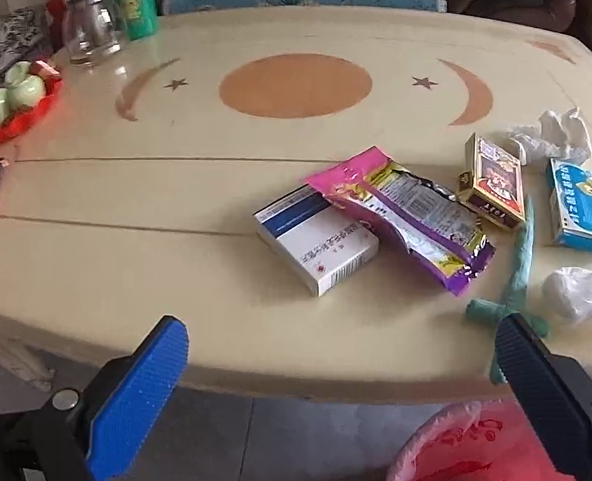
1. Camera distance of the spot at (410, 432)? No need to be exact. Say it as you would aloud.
six hundred twenty-two millimetres
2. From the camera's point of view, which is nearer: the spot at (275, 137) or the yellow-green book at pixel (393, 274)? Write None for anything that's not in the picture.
None
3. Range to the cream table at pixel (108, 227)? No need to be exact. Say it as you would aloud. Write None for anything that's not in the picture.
three hundred fifty millimetres
